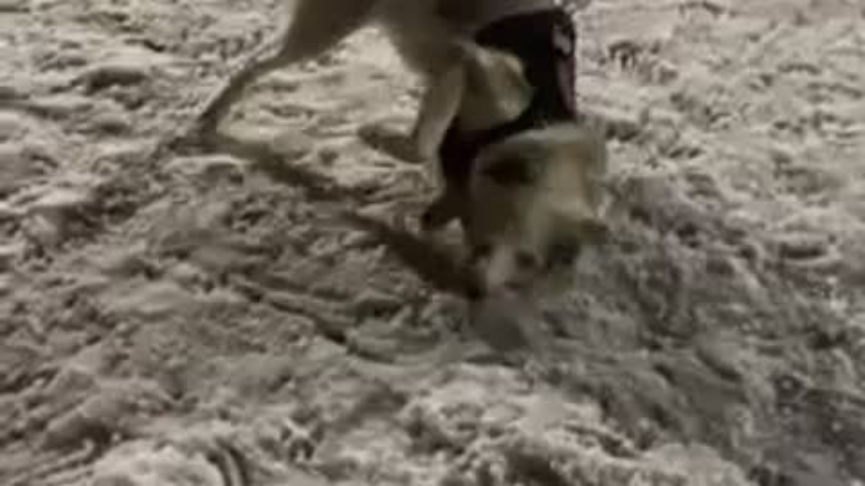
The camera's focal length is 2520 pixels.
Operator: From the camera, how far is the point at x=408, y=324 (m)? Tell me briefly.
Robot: 3.39 meters.
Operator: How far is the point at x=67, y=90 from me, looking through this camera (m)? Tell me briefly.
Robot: It's roughly 3.77 meters from the lens.
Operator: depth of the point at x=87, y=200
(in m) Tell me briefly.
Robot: Maybe 3.57 meters.
